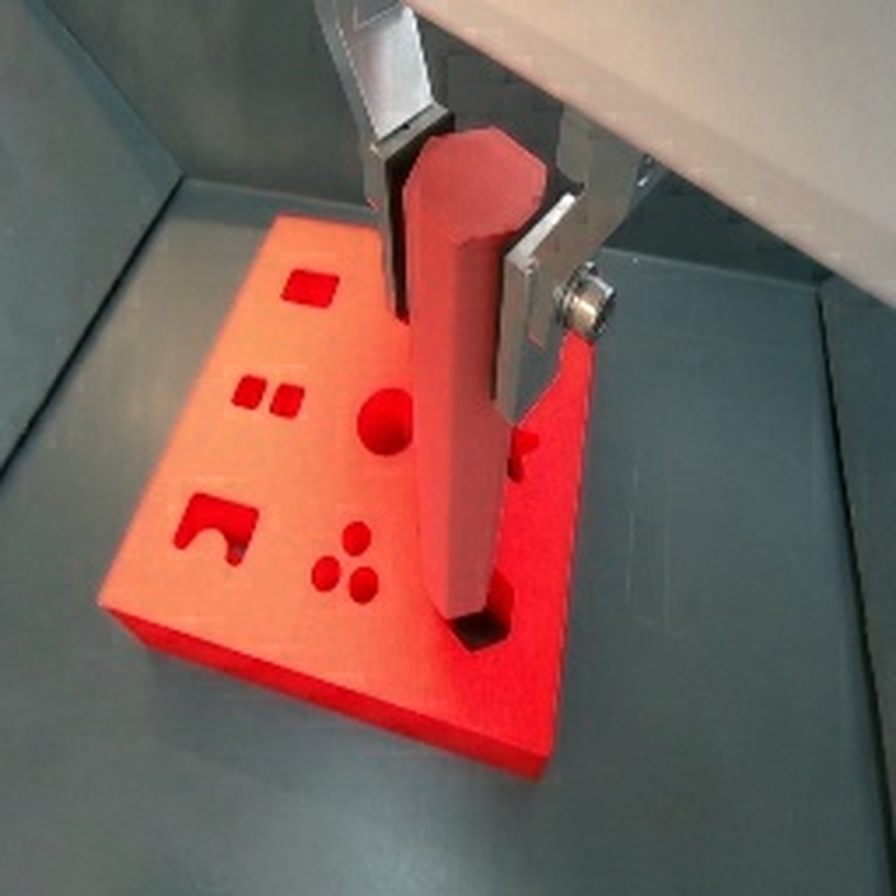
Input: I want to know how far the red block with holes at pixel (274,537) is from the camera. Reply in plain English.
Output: Estimated at 28.0 cm.
